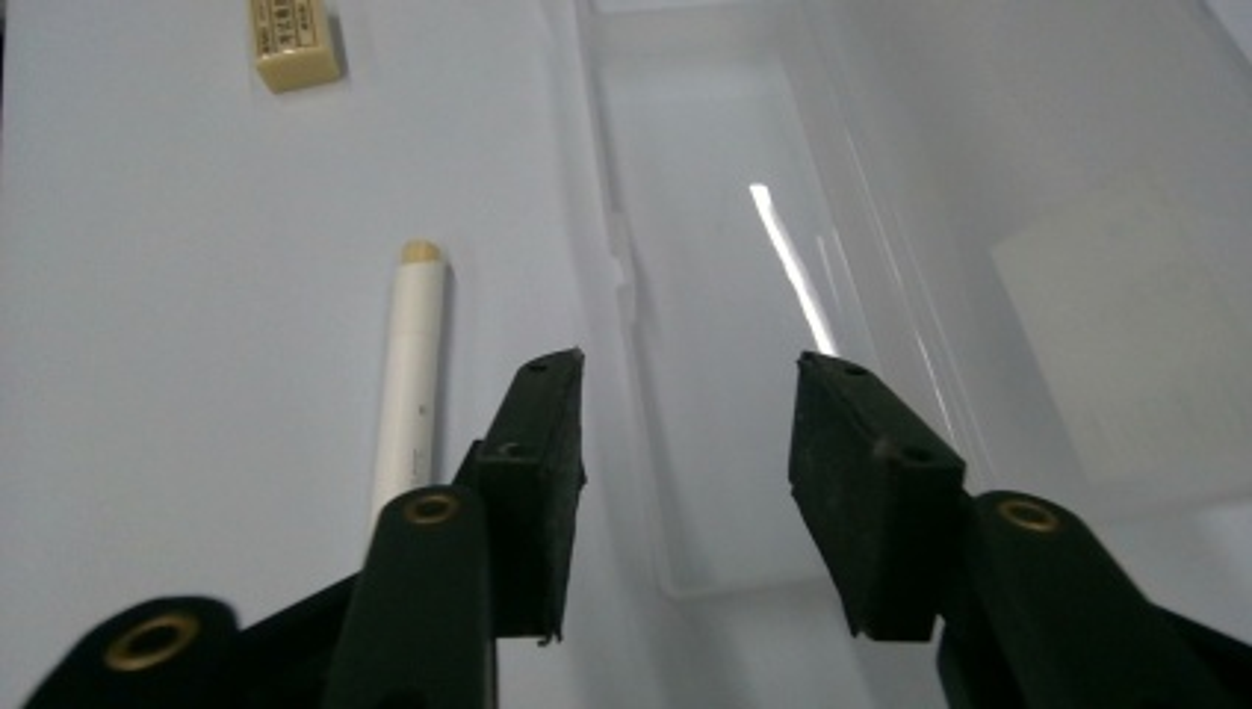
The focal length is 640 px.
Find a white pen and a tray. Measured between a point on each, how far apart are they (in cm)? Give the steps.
White pen: at (411, 367), depth ≈ 16.1 cm
Tray: at (710, 296), depth ≈ 18.1 cm
Difference in the image plane ≈ 8.0 cm
Depth difference = 18.1 - 16.1 = 2.0 cm
Distance = √(difference in the image plane² + depth difference²) = √(8.0² + 2.0²) = 8.2 cm
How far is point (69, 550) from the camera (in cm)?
15.3
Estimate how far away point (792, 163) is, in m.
0.200
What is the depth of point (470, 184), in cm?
19.5
